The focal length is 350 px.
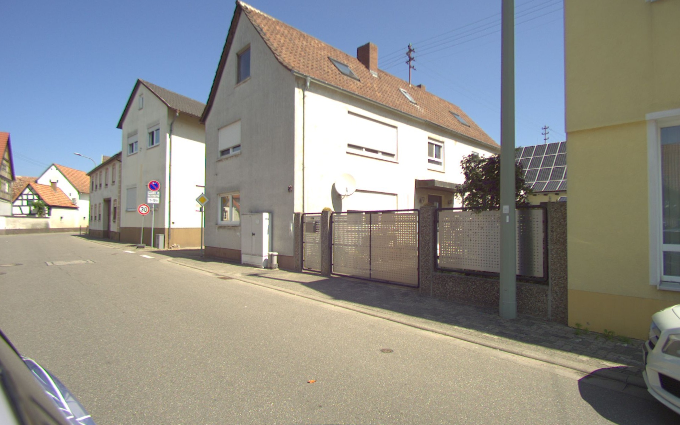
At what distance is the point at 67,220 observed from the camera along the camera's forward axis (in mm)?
47688

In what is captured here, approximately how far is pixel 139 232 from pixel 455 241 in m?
21.4

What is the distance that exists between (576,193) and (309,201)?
7.08 metres

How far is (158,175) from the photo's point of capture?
20.6 meters

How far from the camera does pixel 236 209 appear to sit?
47.2 ft

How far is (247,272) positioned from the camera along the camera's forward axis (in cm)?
1109

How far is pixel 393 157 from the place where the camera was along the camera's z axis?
14.3 m

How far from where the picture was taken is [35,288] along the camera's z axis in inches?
311

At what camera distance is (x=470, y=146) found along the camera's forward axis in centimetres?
1876

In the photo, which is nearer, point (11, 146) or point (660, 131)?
point (660, 131)

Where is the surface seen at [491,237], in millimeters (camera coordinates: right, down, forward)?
(2809, 458, 6349)

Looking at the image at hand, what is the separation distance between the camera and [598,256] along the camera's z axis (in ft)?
16.5

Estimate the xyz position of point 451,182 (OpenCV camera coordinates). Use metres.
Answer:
(5.71, -1.39, 17.28)

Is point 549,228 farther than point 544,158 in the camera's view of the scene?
No

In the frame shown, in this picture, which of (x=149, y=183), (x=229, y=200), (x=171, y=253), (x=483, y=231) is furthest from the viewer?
(x=149, y=183)

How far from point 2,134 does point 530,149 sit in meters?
56.0

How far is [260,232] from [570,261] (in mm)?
8428

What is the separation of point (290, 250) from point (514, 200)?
6.74 meters

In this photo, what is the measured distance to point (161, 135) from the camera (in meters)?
20.5

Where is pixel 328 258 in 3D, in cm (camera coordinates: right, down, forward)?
(-18, 124, 950)

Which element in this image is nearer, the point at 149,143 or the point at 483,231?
the point at 483,231

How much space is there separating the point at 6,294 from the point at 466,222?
933 centimetres

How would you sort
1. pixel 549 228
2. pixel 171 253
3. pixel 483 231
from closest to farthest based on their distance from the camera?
pixel 549 228
pixel 483 231
pixel 171 253
